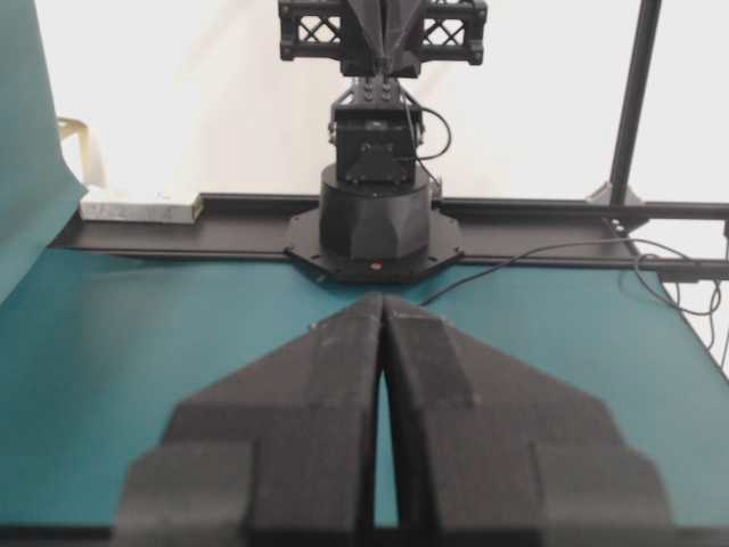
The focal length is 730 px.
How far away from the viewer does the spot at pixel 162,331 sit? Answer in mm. 698 millimetres.
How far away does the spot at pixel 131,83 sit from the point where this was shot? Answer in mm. 1224 millimetres.
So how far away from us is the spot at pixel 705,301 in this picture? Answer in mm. 769 millimetres.
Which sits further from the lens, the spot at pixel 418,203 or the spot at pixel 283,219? The spot at pixel 283,219.
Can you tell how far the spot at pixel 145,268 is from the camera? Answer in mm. 809 millimetres.
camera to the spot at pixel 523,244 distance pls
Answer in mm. 857 millimetres.
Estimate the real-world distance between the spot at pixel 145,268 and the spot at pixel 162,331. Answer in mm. 136 millimetres.
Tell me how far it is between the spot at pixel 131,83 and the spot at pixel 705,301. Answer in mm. 944 millimetres.
